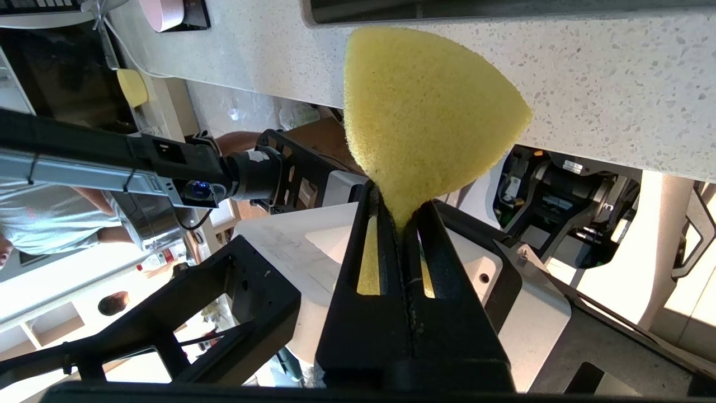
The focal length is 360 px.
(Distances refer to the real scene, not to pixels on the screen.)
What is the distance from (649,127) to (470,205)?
0.931 metres

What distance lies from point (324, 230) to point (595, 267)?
925 millimetres

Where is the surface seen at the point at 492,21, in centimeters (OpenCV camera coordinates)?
(10.5, -14.5, 28.7)

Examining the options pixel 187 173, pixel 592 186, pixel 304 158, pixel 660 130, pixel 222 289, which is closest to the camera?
pixel 660 130

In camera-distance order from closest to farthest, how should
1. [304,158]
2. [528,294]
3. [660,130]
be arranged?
1. [660,130]
2. [528,294]
3. [304,158]

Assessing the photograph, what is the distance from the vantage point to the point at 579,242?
101.7cm

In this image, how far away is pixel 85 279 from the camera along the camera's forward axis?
3.267 m

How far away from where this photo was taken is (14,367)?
0.214 meters

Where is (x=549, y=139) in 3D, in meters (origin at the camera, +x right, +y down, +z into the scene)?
(0.152, -0.051, 0.291)

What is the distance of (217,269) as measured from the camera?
0.292m

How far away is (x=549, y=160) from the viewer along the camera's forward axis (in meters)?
0.971

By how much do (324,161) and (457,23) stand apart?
308 millimetres

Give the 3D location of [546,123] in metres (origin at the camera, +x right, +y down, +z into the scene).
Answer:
(0.148, -0.063, 0.286)

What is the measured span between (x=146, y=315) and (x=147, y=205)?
1067mm

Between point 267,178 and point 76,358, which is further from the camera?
point 267,178

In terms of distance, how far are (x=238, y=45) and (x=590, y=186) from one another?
2.893ft

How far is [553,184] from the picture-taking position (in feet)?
3.228

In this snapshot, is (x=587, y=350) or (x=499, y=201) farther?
(x=499, y=201)

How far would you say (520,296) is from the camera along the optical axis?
1.260 ft

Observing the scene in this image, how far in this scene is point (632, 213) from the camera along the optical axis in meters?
0.878

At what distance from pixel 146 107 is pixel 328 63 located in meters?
0.979

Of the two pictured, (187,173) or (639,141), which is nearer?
(639,141)

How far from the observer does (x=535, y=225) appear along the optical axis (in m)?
0.963
